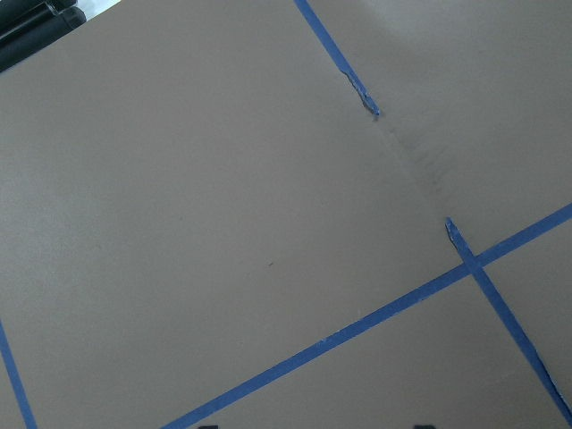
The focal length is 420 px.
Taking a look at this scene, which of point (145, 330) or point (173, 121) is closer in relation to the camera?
point (145, 330)

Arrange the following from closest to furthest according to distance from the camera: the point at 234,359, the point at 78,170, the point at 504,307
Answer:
1. the point at 504,307
2. the point at 234,359
3. the point at 78,170

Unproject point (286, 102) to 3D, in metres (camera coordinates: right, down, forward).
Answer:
(0.000, -0.106, 0.384)

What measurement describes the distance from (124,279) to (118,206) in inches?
2.72

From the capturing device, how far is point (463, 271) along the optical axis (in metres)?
0.333

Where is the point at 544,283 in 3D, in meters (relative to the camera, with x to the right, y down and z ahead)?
(0.200, 0.052, 0.321)

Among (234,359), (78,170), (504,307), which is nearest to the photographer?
(504,307)

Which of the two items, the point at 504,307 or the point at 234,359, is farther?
the point at 234,359

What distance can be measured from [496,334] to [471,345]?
21mm

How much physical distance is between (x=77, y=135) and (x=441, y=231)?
35.8 centimetres

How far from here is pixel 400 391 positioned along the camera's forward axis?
1.067 ft

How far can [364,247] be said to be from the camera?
1.145 ft

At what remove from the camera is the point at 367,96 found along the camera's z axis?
0.372 metres

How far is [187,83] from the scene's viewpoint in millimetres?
405

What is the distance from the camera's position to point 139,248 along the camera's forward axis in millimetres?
384

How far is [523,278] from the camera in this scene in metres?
0.324

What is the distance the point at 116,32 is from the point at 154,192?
0.180 meters

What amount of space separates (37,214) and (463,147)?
0.401m

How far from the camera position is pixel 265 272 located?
0.360 metres

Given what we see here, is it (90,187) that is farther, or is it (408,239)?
(90,187)

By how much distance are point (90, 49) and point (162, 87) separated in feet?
0.316

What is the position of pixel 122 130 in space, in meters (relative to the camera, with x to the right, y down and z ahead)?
(-0.161, -0.085, 0.408)

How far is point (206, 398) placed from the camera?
35.0 cm
